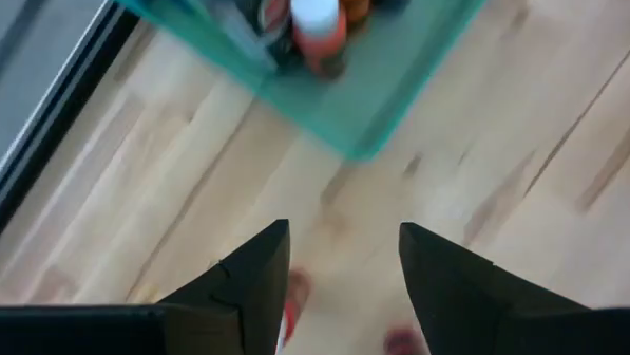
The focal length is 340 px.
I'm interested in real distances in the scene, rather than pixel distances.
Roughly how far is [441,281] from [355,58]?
0.784 ft

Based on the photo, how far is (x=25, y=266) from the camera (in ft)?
1.043

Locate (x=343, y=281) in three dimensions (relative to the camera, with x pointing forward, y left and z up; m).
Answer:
(0.283, -0.024, -0.086)

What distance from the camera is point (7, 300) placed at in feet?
1.047

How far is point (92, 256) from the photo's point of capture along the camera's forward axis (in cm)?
31.0

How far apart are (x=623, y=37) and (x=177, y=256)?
40.0 cm

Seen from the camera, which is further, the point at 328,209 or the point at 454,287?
the point at 328,209

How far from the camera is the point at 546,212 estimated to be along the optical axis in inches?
10.42

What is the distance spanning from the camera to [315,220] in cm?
28.7

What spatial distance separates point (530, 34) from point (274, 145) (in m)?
0.223

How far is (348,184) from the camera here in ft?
0.931

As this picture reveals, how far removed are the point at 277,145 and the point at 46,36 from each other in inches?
9.40

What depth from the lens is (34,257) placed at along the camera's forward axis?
1.040 feet

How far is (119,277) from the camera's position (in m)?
0.306

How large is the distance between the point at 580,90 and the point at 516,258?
5.50 inches

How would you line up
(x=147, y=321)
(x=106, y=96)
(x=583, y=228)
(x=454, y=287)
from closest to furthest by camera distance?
(x=147, y=321), (x=454, y=287), (x=583, y=228), (x=106, y=96)

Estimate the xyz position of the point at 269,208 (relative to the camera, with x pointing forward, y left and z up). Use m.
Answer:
(0.291, 0.039, -0.026)

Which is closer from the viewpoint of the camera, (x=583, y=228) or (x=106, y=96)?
(x=583, y=228)

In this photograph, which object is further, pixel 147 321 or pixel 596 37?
pixel 596 37

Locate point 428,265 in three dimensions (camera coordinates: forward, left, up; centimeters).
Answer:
(8.4, -2.8, -2.2)

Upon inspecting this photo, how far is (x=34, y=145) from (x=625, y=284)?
1.640ft

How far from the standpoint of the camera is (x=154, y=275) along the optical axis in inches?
11.90

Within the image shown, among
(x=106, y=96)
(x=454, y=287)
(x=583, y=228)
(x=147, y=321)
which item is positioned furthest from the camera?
(x=106, y=96)
